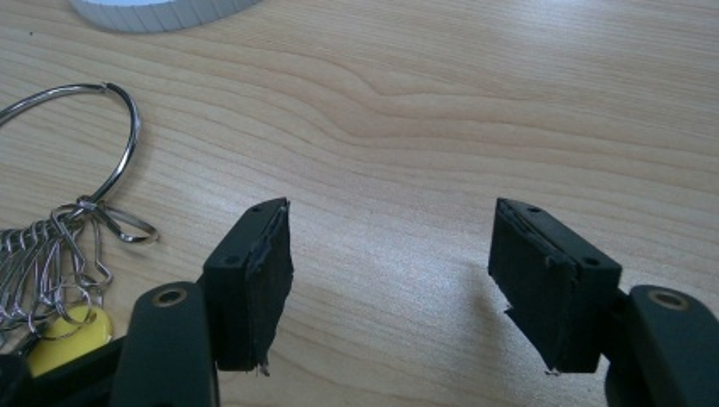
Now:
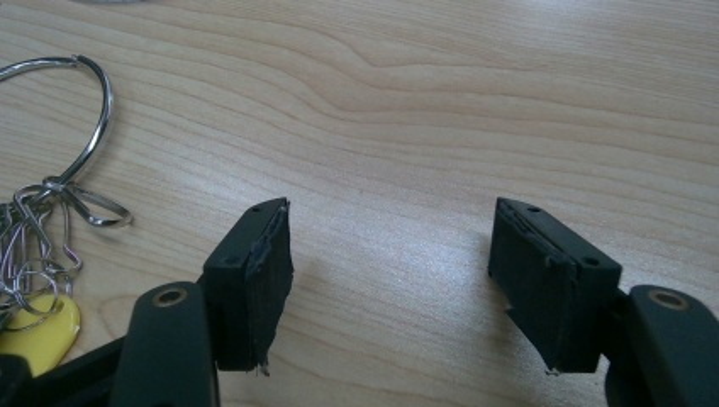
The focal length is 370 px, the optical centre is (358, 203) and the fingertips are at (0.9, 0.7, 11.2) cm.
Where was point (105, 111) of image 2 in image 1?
[133, 134]
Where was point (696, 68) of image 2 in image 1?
[677, 99]
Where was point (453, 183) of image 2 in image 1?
[456, 205]
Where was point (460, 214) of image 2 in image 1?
[462, 233]
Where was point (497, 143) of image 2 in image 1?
[497, 167]
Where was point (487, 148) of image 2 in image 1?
[487, 172]
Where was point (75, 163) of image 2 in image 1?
[106, 183]
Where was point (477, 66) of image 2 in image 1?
[477, 96]
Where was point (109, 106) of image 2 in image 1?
[136, 130]
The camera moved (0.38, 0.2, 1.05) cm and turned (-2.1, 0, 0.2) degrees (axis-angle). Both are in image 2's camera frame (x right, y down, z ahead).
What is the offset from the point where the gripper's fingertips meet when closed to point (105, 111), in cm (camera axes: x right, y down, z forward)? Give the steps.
Match in image 1: (133, 134)
Lens distortion: small
Without the rotation = (133, 134) rotated by (2.1, 0, -0.2) degrees = (131, 121)
Disparity in x = 131 - 105 = 26 px
Pixels from centre = 131 - 358 = -227 px
Depth = (focal length × move right - pixels from centre × move ahead) / disparity = (370 × 0.38 - (-227) × 1.05) / 26 = (140.6 - (-238.35)) / 26 = 378.95 / 26 = 14.6 cm
Right of the camera = (x - centre x) × depth / focal length = (105 - 358) × 14.6 / 370 = -10.0 cm
Down from the camera = (y - centre y) × depth / focal length = (111 - 203) × 14.6 / 370 = -3.6 cm
Offset = (right, down, depth) - fingertips = (-10.0, -3.6, 14.6) - (0.9, 0.7, 11.2) = (-10.9, -4.3, 3.4) cm
Between the fingers? no
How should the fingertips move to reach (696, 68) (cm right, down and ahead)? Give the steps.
Match in image 1: (677, 99)
Lens distortion: small
Without the rotation = (677, 99) rotated by (2.1, 0, -0.2) degrees = (680, 83)
Disparity in x = 680 - 696 = -16 px
Pixels from centre = 680 - 358 = 322 px
Depth = (focal length × move right - pixels from centre × move ahead) / disparity = (370 × 0.38 - 322 × 1.05) / (-16) = (140.6 - 338.1) / (-16) = -197.5 / (-16) = 12.3 cm
Right of the camera = (x - centre x) × depth / focal length = (696 - 358) × 12.3 / 370 = 11.2 cm
Down from the camera = (y - centre y) × depth / focal length = (68 - 203) × 12.3 / 370 = -4.5 cm
Offset = (right, down, depth) - fingertips = (11.2, -4.5, 12.3) - (0.9, 0.7, 11.2) = (10.3, -5.2, 1.1) cm
Between the fingers? no
